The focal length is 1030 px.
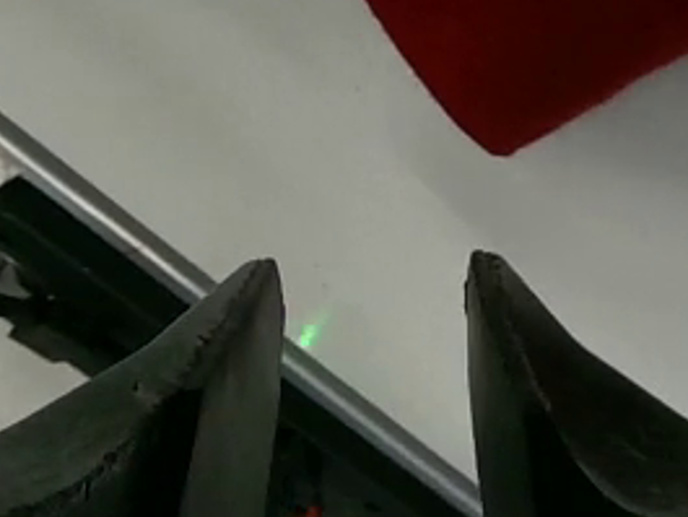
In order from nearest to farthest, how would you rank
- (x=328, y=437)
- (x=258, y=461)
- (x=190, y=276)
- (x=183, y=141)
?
(x=258, y=461) < (x=183, y=141) < (x=190, y=276) < (x=328, y=437)

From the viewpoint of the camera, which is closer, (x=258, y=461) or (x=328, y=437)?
(x=258, y=461)

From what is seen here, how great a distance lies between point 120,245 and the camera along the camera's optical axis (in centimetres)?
28.4

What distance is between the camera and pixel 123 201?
25.4cm

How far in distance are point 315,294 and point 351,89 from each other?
0.084 m

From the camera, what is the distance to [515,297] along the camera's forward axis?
12.4 cm

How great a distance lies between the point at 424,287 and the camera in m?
0.226

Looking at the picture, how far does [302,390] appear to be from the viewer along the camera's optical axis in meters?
0.305

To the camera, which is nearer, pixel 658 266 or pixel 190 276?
pixel 658 266

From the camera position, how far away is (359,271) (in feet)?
0.763

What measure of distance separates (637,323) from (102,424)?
0.136 metres

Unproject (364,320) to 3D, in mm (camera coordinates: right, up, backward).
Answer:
(5, -15, -252)

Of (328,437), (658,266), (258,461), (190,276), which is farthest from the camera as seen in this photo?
(328,437)

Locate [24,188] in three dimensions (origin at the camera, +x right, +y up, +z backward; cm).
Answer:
(-8.4, 1.9, -27.7)

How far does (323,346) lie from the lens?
0.275 metres

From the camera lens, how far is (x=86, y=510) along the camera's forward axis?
6.6 cm

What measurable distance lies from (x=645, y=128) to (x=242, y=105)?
0.257 feet

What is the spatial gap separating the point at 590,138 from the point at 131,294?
15.7 centimetres

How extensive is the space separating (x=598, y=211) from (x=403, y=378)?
104mm

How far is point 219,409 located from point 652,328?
124 mm

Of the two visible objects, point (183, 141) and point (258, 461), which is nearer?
point (258, 461)

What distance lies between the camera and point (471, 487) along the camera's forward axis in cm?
33.1

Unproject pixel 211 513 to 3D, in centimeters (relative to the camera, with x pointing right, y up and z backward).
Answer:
(-1.2, -2.3, -9.6)
